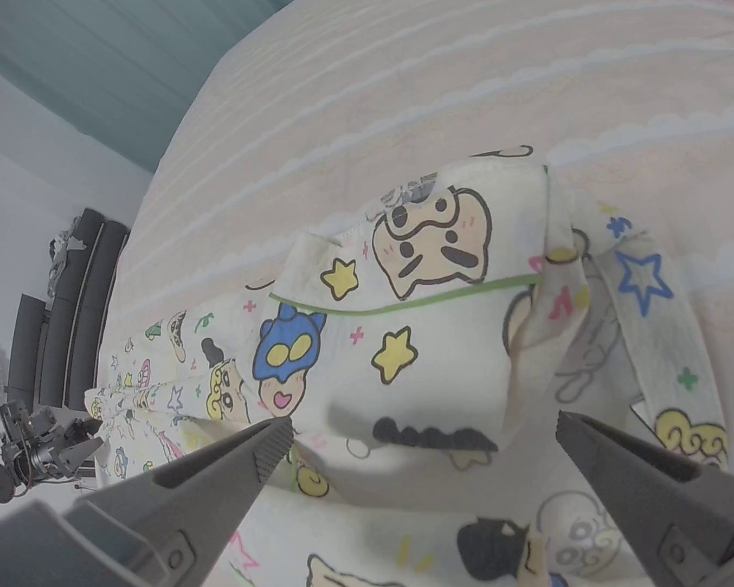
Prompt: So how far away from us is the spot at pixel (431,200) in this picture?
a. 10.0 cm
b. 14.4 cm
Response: a. 10.0 cm

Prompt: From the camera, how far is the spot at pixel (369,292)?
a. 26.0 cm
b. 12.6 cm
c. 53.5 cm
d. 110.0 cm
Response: b. 12.6 cm

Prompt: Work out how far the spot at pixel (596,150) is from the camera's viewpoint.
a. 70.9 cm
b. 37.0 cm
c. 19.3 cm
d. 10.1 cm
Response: d. 10.1 cm

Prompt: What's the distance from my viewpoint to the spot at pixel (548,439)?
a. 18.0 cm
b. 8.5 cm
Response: b. 8.5 cm

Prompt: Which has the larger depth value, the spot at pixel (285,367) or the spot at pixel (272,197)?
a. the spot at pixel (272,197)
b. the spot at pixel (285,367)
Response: a. the spot at pixel (272,197)

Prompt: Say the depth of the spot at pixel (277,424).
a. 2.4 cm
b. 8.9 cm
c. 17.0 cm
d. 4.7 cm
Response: b. 8.9 cm

